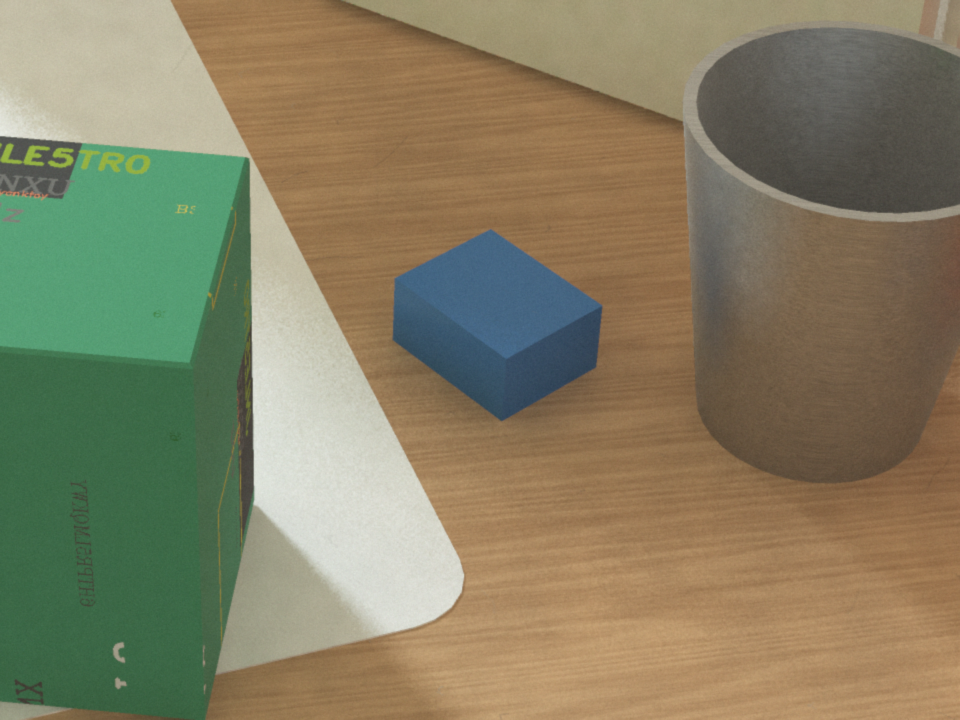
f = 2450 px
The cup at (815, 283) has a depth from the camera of 52.9 centimeters.
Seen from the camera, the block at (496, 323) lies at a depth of 58.5 centimeters.
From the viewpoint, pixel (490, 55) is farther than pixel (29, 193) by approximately 22.7 centimeters.
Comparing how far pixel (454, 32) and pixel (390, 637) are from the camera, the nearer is pixel (390, 637).
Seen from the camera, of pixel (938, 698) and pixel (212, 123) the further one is pixel (212, 123).
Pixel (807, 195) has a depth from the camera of 59.4 centimeters.
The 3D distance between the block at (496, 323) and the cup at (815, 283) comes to 8.9 centimeters.
